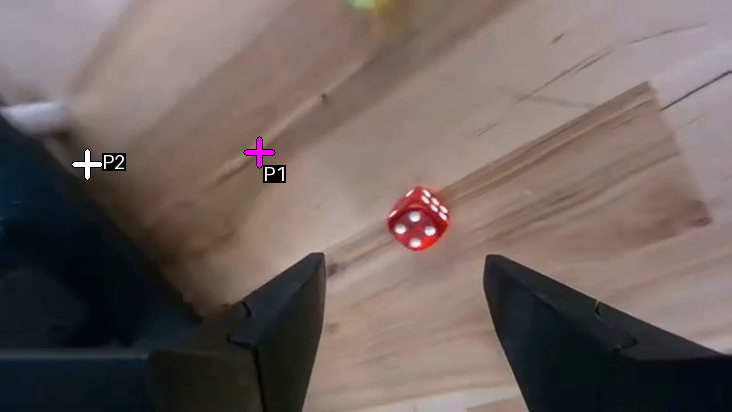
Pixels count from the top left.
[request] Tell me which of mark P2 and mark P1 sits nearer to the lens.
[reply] mark P1
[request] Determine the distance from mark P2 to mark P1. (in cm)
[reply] 8.0 centimeters
